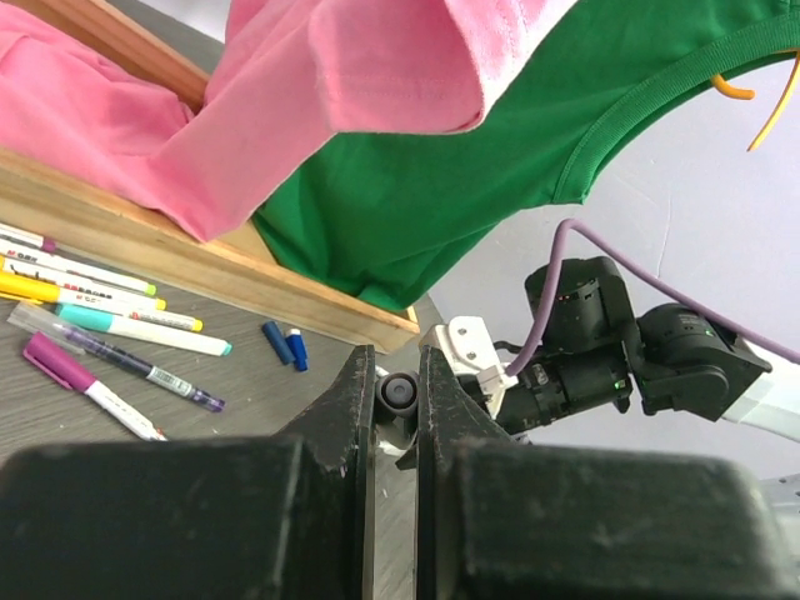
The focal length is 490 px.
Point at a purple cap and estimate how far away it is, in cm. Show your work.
Pixel: (43, 353)
Endpoints: (29, 341), (87, 389)
Size in the image = sqrt((87 - 29)^2 + (389 - 341)^2) = 75 px
Real size ≈ 4.0 cm
Distance = focal length * real size / size in the image = 490 * 4.0 / 75 = 26.1 cm
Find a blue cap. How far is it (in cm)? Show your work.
Pixel: (270, 330)
Endpoints: (266, 322), (290, 361)
Size in the image = sqrt((290 - 266)^2 + (361 - 322)^2) = 46 px
Real size ≈ 4.1 cm
Distance = focal length * real size / size in the image = 490 * 4.1 / 46 = 43.7 cm
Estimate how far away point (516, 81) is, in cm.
39.8
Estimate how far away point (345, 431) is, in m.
0.08
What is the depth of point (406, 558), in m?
0.44
